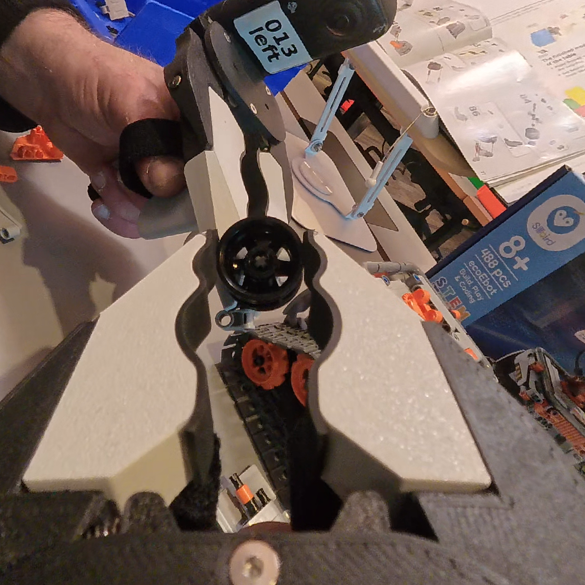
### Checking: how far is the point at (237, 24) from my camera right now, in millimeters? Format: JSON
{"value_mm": 223}

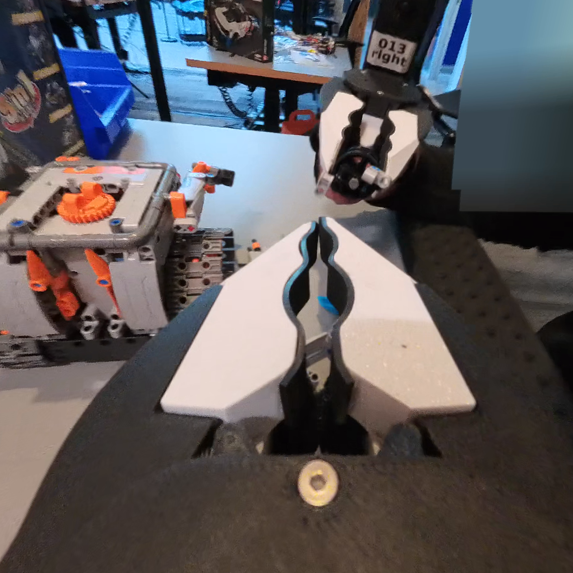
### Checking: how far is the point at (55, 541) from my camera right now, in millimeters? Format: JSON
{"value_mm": 54}

